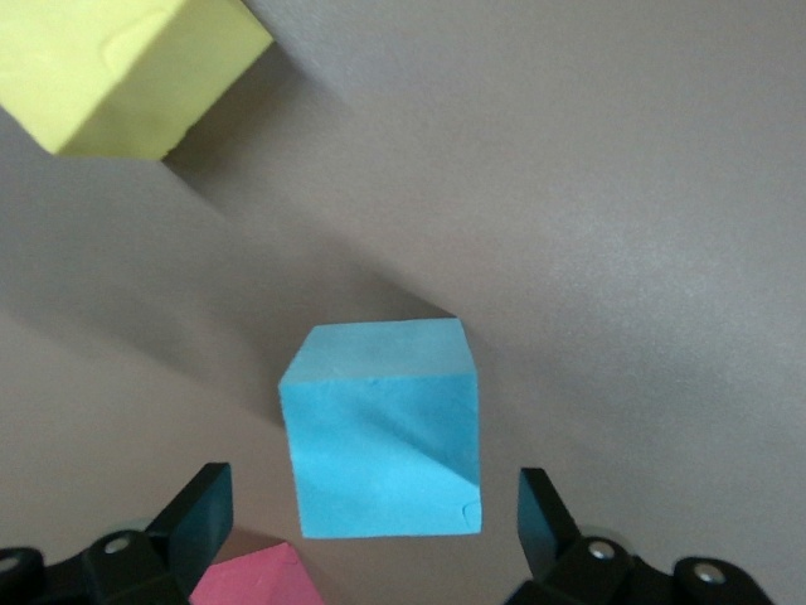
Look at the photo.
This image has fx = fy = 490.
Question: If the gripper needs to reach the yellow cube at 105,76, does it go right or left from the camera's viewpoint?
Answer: left

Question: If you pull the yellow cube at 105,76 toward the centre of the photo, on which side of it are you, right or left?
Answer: right

